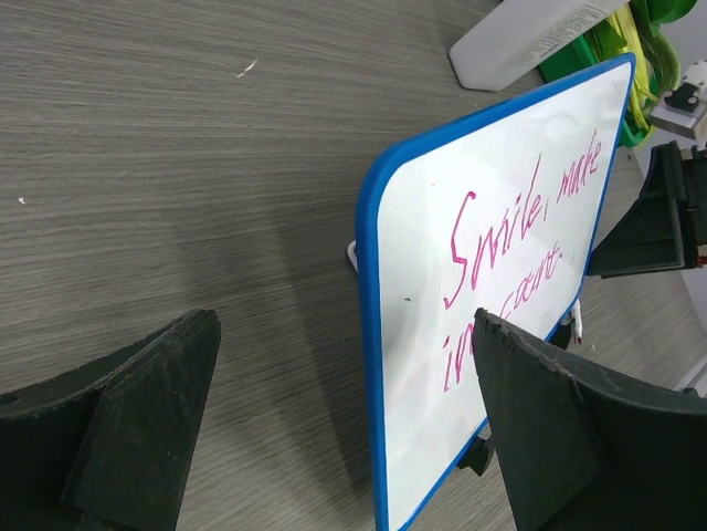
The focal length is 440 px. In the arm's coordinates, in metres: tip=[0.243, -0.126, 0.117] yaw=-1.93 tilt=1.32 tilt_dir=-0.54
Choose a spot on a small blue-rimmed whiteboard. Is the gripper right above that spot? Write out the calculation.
Small blue-rimmed whiteboard: pixel (477, 212)
Where the gripper would land: (236, 364)
Gap right in the picture ≈ 0.059 m
Gap up in the picture ≈ 0.053 m
Picture right, in the arm's axes = (cos(yaw), sin(yaw)) = (cos(-1.93), sin(-1.93)) = (-0.352, -0.936)
Picture up, in the arm's axes = (-sin(yaw), cos(yaw)) = (0.936, -0.352)
Move = gap right · picture right + gap up · picture up = 0.059 · (-0.352, -0.936) + 0.053 · (0.936, -0.352) = (0.029, -0.074) m
New position = tip + move = (0.243, -0.126) + (0.029, -0.074) = (0.272, -0.200) m
Distance to move = √(0.029² + (-0.074)²) = 0.079 m
Lined up (within 0.02 m)? 0.079 ≥ 0.02, so no
